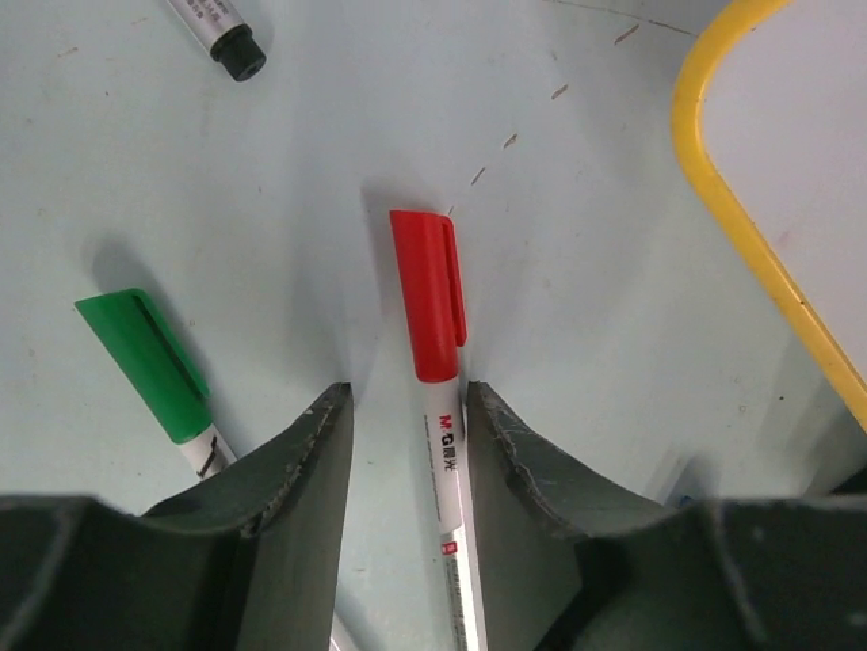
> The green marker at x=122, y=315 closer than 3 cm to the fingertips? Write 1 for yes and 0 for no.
0
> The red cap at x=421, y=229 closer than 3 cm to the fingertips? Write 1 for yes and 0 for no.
0
